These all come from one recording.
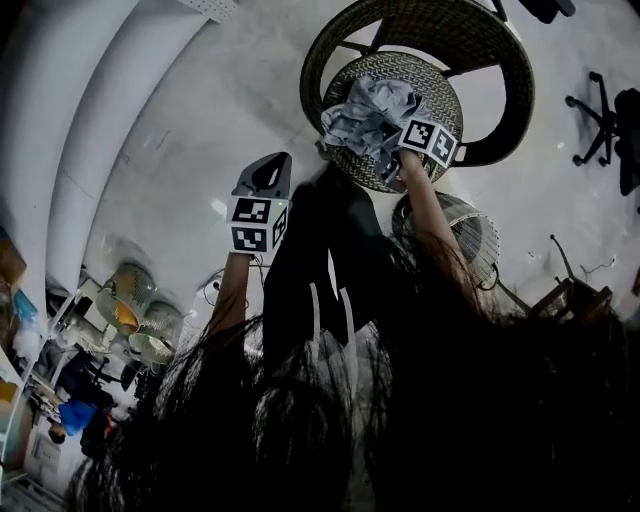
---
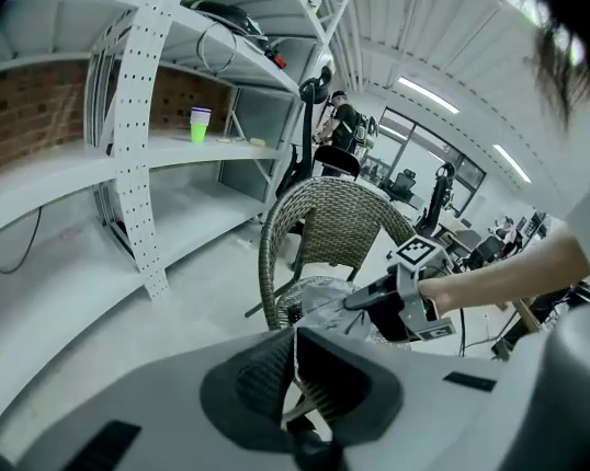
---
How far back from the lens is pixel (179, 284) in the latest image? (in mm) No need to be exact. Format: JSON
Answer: {"result_mm": 688}
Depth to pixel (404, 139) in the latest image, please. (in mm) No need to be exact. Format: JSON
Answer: {"result_mm": 3751}
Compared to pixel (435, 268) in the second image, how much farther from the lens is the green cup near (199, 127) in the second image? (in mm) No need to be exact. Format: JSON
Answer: {"result_mm": 316}
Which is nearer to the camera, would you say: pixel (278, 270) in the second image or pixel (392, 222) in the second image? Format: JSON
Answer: {"result": "pixel (392, 222) in the second image"}
